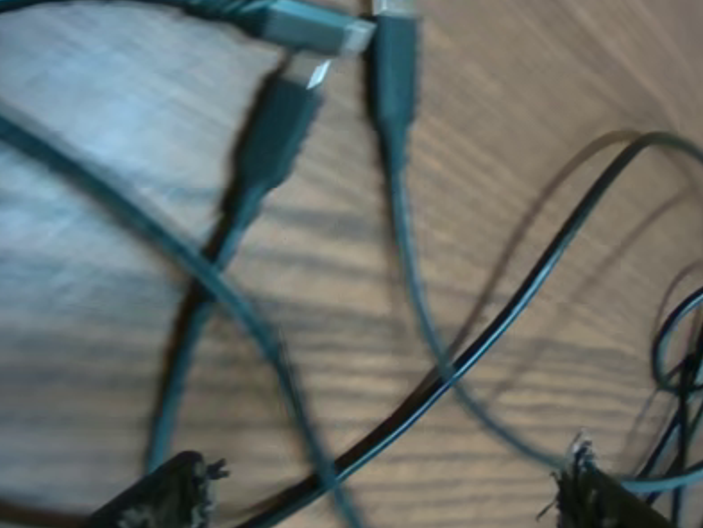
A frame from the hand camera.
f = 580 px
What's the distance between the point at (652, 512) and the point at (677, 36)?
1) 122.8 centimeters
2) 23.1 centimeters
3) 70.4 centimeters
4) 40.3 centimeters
2)
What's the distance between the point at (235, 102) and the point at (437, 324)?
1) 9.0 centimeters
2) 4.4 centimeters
1)
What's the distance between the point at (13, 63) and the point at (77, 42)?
1.2 centimeters.
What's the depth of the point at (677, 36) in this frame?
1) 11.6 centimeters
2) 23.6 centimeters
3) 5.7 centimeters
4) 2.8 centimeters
2)
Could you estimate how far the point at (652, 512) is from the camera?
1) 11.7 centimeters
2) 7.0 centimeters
2)
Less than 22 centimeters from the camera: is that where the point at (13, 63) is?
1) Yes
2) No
1)
